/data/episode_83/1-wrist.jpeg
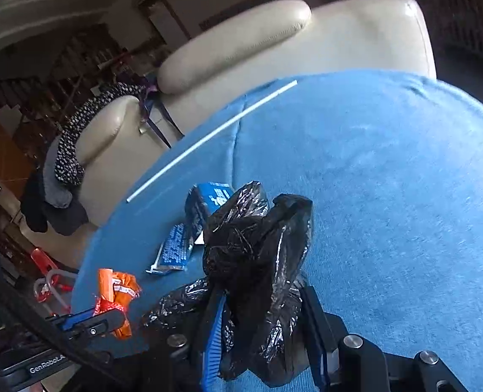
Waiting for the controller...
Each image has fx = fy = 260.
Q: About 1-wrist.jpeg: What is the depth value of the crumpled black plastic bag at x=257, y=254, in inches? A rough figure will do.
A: Around 4 inches.
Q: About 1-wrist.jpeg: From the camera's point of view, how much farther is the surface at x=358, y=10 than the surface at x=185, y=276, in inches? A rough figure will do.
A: Estimated 9 inches.
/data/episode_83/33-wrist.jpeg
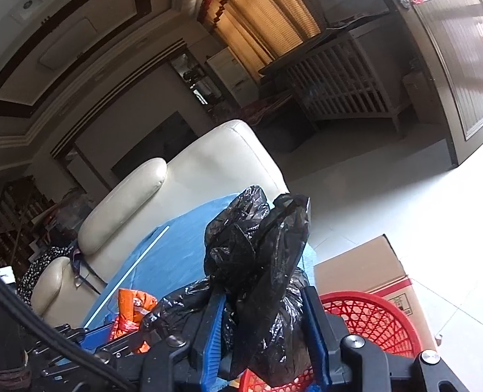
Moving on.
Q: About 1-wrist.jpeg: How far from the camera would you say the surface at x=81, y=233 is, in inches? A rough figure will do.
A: That's 55 inches.
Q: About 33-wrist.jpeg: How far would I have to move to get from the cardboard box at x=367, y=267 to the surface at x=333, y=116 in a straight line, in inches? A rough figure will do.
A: About 82 inches apart.
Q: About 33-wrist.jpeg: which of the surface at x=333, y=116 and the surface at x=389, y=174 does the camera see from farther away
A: The farther one is the surface at x=333, y=116.
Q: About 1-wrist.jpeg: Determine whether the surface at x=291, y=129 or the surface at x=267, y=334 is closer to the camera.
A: Looks like the surface at x=267, y=334.
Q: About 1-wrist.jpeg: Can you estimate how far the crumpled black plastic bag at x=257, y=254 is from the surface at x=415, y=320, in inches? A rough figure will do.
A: Best guess: 6 inches.
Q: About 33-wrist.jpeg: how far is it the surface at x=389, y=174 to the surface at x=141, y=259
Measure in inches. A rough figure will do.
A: That's roughly 55 inches.
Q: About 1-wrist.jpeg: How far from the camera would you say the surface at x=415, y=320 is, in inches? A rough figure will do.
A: Its depth is about 6 inches.
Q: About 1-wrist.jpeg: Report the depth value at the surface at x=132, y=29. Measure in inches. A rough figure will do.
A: It's 153 inches away.
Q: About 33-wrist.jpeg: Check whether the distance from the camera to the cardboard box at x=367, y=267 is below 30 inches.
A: Yes
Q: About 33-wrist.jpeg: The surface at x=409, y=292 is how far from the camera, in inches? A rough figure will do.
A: Its depth is about 15 inches.
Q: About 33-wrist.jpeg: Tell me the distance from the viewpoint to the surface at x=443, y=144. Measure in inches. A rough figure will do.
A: Looks like 48 inches.
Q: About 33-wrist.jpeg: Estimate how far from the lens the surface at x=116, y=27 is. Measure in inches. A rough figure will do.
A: About 124 inches.
